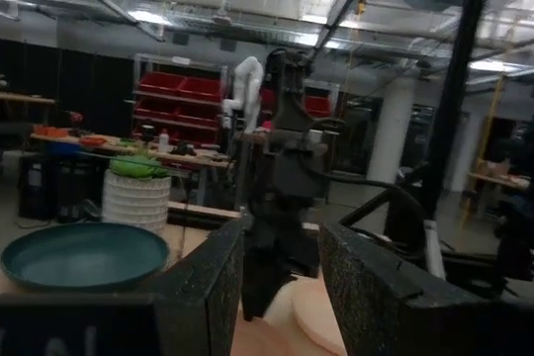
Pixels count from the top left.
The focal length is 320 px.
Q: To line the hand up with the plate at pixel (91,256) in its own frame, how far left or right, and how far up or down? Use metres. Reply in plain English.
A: The in-plane displacement from the gripper axis to the plate at pixel (91,256) amounts to 0.247 metres left and 0.200 metres down.
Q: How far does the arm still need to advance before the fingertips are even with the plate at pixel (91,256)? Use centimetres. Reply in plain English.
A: For the fingertips to be even with the plate at pixel (91,256), the arm must advance 29.1 centimetres.
